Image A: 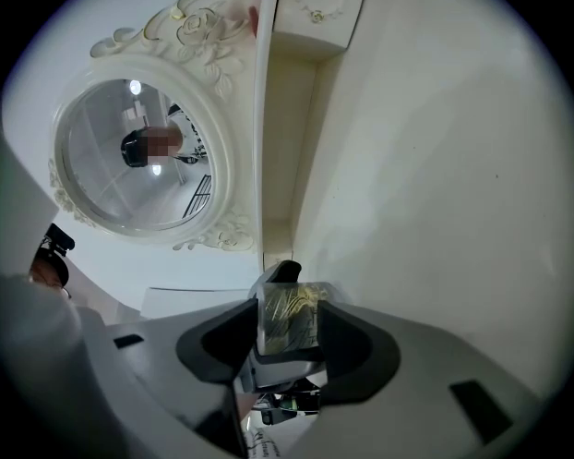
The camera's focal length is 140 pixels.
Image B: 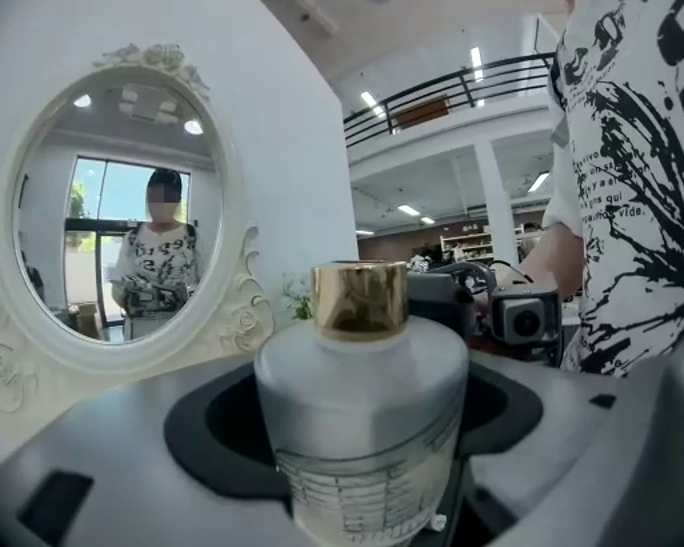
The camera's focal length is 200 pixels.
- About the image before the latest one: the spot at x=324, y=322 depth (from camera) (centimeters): 7.9
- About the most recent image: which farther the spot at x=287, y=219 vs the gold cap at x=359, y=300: spot at x=287, y=219
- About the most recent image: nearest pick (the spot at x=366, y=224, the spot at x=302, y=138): spot at x=302, y=138
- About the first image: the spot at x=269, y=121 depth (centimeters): 19.1
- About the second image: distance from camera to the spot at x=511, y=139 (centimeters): 171.9
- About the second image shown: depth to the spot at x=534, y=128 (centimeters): 144.6
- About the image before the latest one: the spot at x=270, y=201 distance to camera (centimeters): 32.5
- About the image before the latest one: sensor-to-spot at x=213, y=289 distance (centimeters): 95.4
